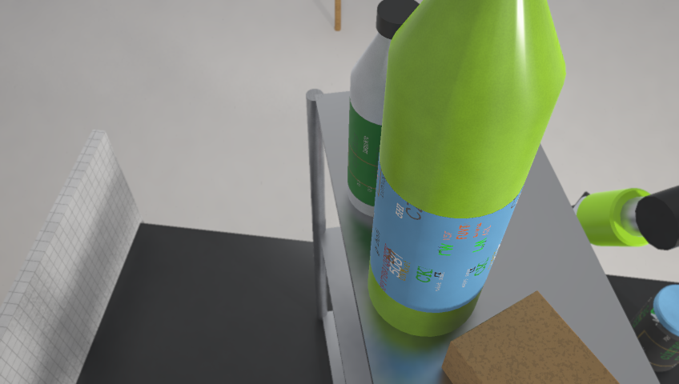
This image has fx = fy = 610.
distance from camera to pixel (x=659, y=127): 2288 millimetres
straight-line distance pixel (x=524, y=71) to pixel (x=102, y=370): 888 millimetres
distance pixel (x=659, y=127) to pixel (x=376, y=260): 2221 millimetres
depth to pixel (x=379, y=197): 380 millimetres
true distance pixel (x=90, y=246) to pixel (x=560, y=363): 760 millimetres
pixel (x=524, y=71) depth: 271 millimetres
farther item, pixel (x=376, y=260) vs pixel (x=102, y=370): pixel (x=102, y=370)
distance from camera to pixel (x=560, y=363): 400 millimetres
